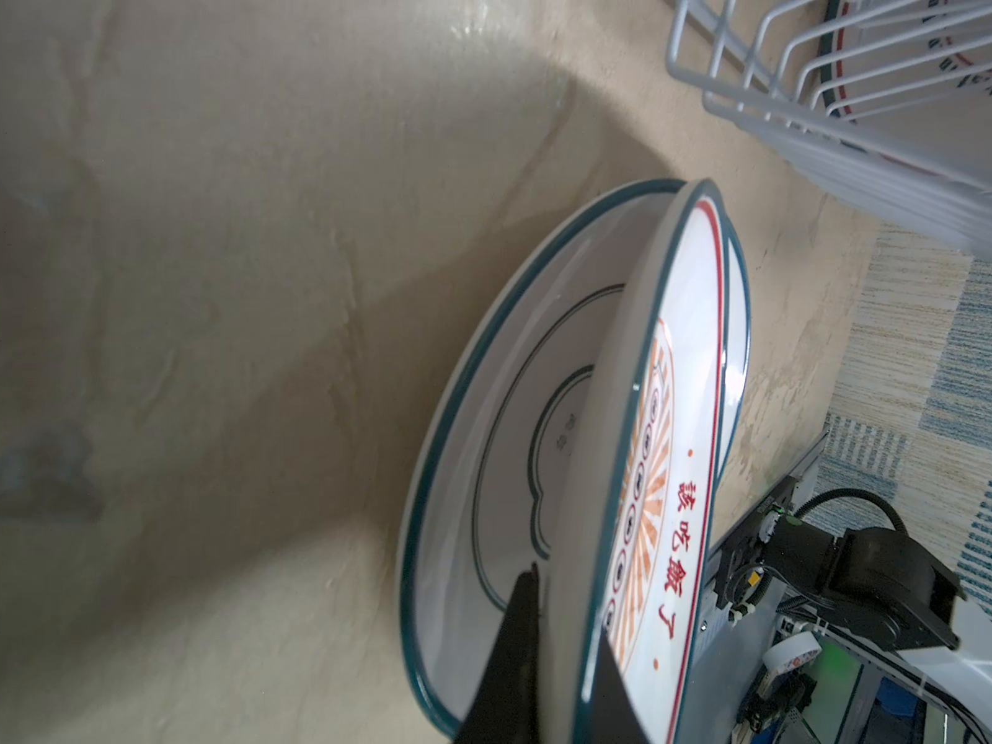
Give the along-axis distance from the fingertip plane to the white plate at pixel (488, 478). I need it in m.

Roughly 0.040 m ahead of the tips.

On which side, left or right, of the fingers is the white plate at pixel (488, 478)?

Left.

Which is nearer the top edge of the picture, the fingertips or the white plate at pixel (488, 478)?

The white plate at pixel (488, 478) is nearer the top of the picture than the fingertips.

